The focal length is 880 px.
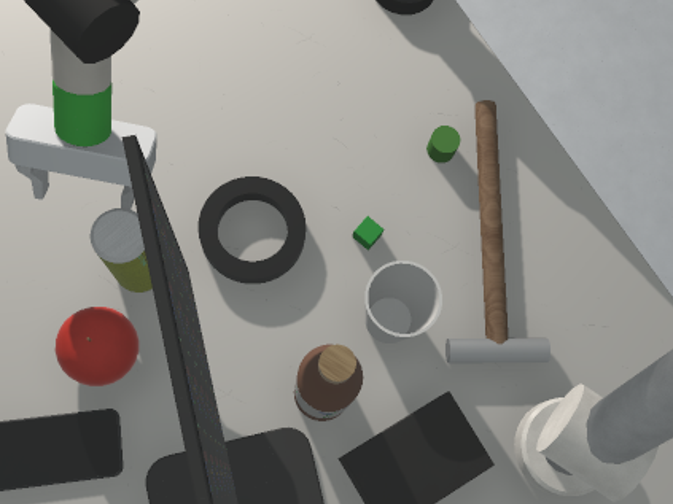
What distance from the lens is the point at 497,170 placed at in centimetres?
98.3

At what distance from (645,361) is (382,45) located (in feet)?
1.552

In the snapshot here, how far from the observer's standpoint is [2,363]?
0.913 meters

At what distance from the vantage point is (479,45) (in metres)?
1.048

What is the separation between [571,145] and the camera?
2.017m

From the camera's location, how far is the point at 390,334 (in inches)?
33.04

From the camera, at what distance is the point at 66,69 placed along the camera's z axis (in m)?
0.738

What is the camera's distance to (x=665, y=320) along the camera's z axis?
0.975 m

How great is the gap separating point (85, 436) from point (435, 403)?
0.355 metres

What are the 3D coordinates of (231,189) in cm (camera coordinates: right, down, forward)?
(-11.2, -6.6, 95.4)

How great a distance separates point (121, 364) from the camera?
2.840ft

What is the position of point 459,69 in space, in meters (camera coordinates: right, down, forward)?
(0.145, -0.216, 1.038)

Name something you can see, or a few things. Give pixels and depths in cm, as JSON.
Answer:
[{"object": "can", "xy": [121, 248], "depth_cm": 81.6}, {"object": "monitor", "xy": [263, 492], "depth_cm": 88.7}, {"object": "bottle", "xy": [326, 382], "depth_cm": 72.6}, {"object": "block", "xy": [368, 232], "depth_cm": 95.2}]

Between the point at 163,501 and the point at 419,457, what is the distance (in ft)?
0.855
